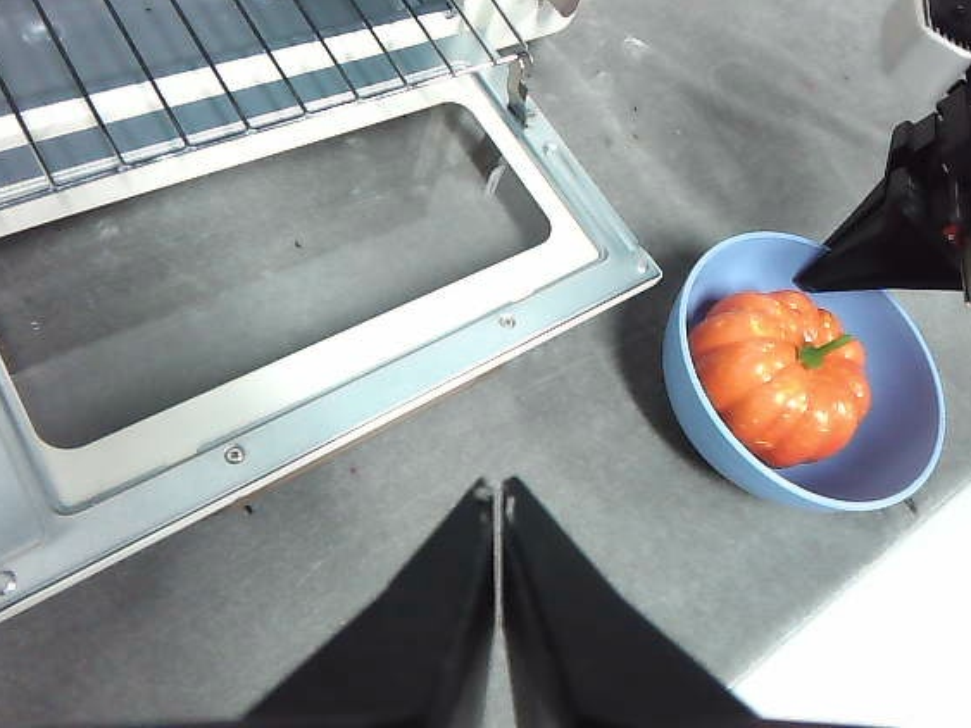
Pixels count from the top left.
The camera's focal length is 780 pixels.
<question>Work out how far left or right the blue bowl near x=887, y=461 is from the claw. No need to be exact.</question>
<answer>17 cm to the right</answer>
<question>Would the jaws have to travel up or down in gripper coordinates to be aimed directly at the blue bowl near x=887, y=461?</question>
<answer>Down</answer>
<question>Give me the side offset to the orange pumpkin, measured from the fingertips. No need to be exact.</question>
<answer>12 cm to the right</answer>
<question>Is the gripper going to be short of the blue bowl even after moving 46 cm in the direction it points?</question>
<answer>No</answer>
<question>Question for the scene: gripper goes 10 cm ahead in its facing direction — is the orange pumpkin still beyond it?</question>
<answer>Yes</answer>
